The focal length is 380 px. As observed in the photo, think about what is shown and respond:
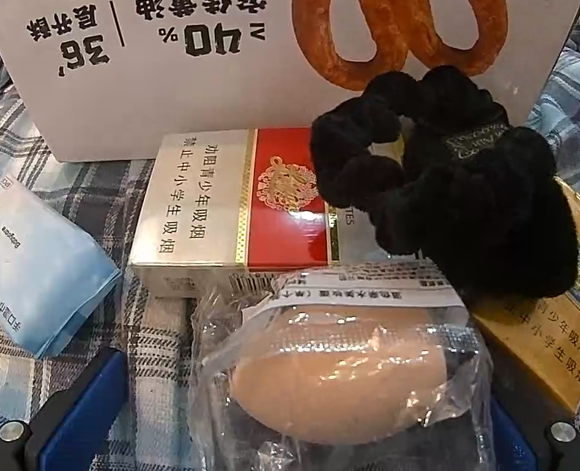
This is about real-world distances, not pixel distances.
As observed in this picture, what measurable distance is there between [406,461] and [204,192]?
0.328 feet

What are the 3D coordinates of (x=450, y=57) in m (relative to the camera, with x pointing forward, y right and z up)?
(0.105, 0.052, 0.058)

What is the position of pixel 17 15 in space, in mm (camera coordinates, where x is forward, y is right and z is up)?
(88, -94, 77)

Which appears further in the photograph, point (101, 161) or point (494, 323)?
point (101, 161)

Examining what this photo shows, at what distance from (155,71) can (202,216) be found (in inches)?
2.13

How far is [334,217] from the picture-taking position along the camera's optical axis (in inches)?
4.19

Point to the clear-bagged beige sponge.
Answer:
(338, 384)

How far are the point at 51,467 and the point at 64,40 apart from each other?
127mm

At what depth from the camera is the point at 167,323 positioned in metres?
0.112

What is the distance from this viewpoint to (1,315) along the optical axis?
89mm

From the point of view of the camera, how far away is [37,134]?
17.2 centimetres

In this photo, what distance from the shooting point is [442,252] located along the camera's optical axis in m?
0.078

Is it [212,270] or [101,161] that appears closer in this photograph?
[212,270]

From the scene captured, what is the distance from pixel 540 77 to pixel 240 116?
0.111 metres

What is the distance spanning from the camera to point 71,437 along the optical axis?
0.066 m

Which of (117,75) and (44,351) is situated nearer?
(44,351)

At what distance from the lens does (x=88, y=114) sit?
128 millimetres

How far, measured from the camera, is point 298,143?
4.81 inches
